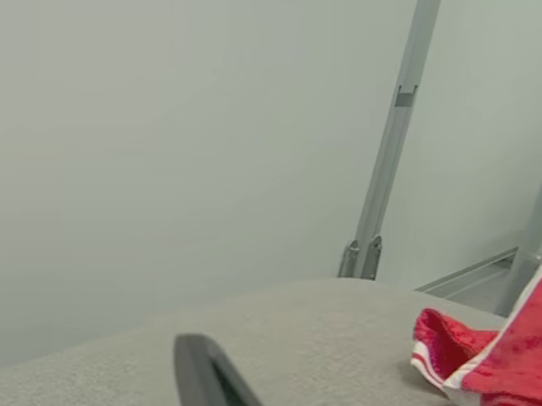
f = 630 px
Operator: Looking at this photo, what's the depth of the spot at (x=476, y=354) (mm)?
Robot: 391
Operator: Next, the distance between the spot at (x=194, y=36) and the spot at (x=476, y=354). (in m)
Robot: 0.544
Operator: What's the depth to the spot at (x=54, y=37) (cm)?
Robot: 64.2
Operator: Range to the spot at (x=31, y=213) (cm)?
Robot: 67.0
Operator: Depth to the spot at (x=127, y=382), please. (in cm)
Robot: 34.3
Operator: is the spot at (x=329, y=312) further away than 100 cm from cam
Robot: no
